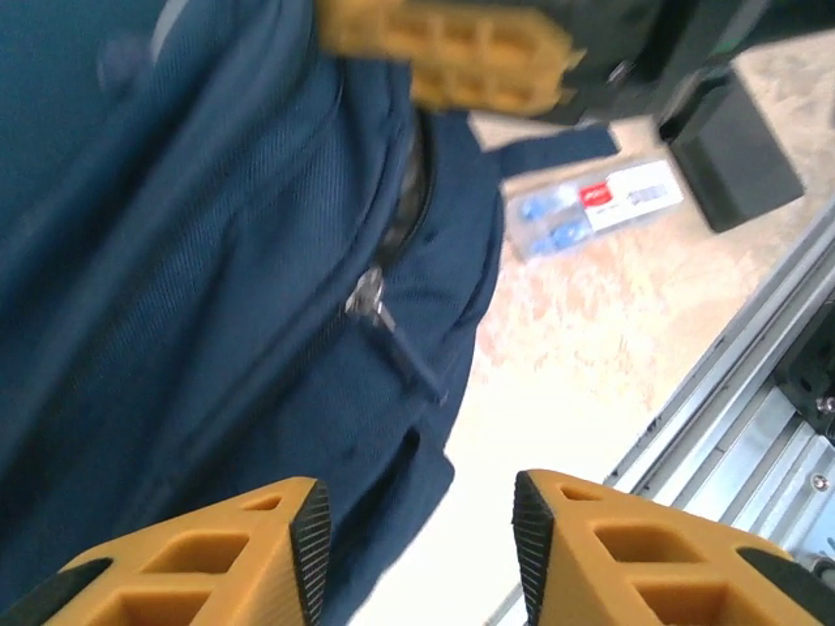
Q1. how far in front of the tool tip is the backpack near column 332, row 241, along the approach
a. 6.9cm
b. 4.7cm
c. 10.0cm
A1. b

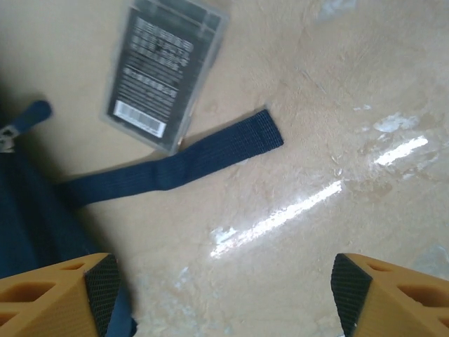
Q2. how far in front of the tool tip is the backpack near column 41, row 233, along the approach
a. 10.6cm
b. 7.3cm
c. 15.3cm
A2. b

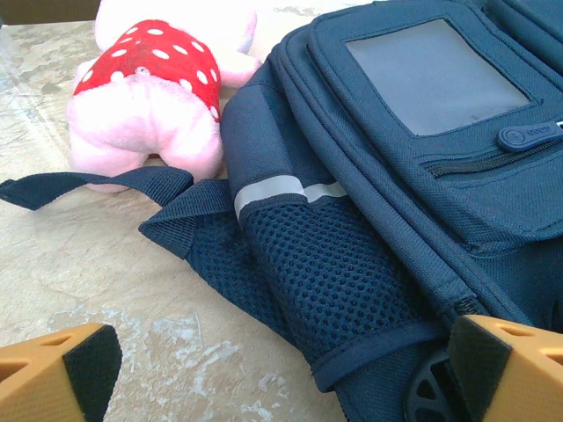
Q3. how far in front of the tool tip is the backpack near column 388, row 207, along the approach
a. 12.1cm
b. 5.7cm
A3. b

